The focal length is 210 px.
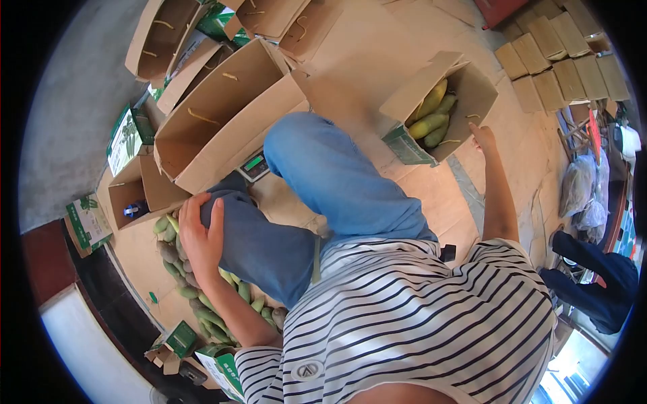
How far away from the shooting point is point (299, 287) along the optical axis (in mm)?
382

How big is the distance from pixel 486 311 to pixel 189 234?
37.7cm

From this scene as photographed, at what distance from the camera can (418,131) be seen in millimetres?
561

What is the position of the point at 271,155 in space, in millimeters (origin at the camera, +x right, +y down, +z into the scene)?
(-105, -69, 322)

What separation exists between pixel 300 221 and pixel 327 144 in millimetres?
501

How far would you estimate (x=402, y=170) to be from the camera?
2.389ft

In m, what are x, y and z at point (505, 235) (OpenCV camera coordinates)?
(0.310, 0.069, 0.278)

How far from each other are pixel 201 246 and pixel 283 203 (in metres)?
0.510

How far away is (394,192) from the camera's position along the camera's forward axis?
15.92 inches

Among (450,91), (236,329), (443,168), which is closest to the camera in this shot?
(236,329)

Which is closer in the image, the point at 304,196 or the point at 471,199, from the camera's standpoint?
the point at 304,196

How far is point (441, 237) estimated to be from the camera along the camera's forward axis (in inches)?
29.22

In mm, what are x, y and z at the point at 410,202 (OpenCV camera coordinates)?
(151, 11, 403)

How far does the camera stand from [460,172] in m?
0.748

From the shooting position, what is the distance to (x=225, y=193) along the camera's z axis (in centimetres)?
32.4

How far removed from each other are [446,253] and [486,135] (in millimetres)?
306

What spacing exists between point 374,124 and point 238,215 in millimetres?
586

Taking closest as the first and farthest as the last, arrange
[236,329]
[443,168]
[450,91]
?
[236,329] → [450,91] → [443,168]

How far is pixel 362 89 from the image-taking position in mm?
720

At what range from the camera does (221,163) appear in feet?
1.320

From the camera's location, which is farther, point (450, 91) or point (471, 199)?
point (471, 199)

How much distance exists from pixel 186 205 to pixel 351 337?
0.975ft

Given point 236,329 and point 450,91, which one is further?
point 450,91
